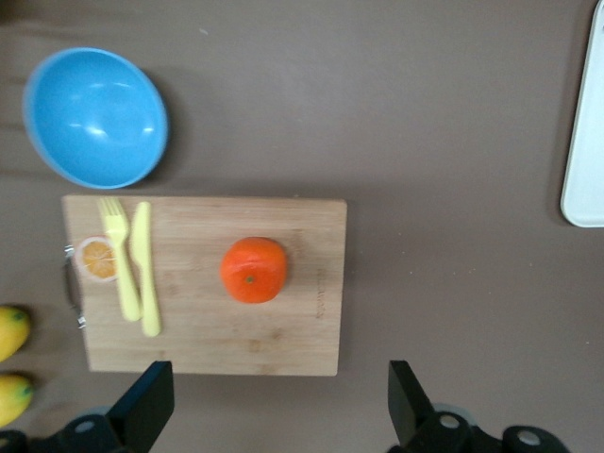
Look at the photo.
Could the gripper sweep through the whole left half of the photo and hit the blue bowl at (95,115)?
yes
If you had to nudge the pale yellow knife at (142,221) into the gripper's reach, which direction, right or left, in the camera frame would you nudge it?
right
